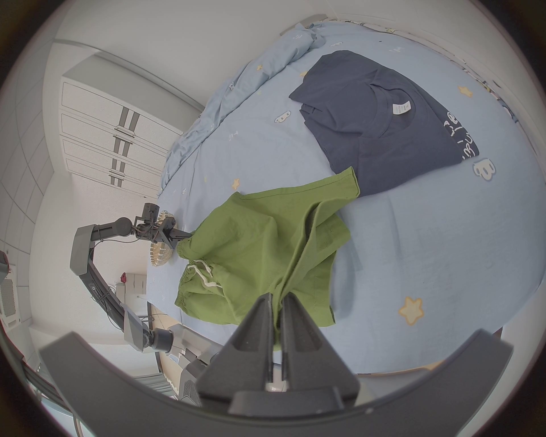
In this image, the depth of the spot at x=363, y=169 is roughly 190 millimetres.
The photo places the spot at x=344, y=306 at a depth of 178 millimetres.
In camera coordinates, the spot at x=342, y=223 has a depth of 198 millimetres.
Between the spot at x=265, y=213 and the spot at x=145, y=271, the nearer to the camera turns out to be the spot at x=265, y=213.
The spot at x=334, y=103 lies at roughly 251 millimetres from the camera.
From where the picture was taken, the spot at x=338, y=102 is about 243 millimetres away.
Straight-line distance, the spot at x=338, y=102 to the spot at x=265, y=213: 285 millimetres.
